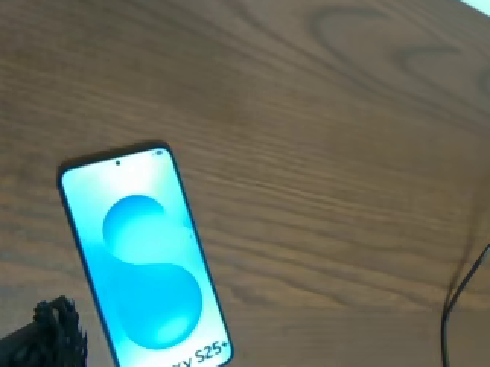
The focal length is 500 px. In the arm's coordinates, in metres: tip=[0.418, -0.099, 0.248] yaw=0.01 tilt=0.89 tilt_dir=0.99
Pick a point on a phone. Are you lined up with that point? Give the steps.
Phone: at (133, 227)
Going straight down, the gripper lands at: (64, 309)
Offset right in the image ≈ 0.034 m
Offset up in the image ≈ 0.051 m
Image right, in the arm's axes = (cos(yaw), sin(yaw)) = (cos(0.01), sin(0.01)) = (1.000, 0.010)
Image up, in the arm's axes = (-sin(yaw), cos(yaw)) = (-0.010, 1.000)
Move = offset right × image right + offset up × image up = 0.034 × (1.000, 0.010) + 0.051 × (-0.010, 1.000) = (0.033, 0.051) m
New position = tip + move = (0.418, -0.099) + (0.033, 0.051) = (0.451, -0.048) m
Length of the move = √(0.033² + 0.051²) = 0.061 m
Lined up (within 0.02 m)? 0.061 ≥ 0.02, so no
